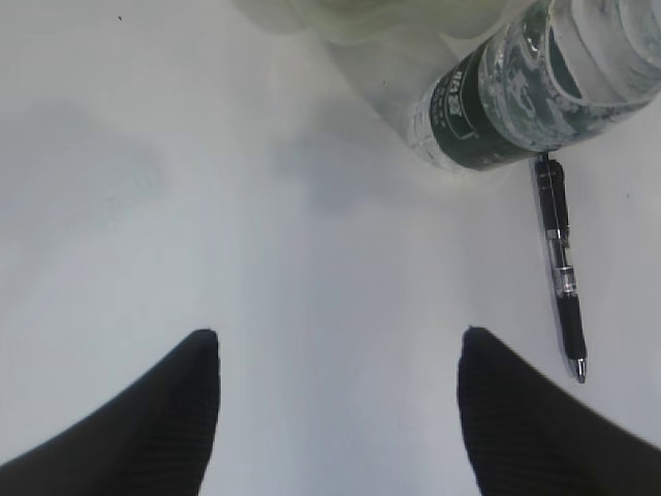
| the bottle at <527, 93> forward offset from the gripper tips along the gripper's axis | 9.2 cm |
| lateral move to align with the bottle at <527, 93> | 6.9 cm right |
| the bottle at <527, 93> offset above or below gripper aim (wrist camera) | 5.3 cm up |
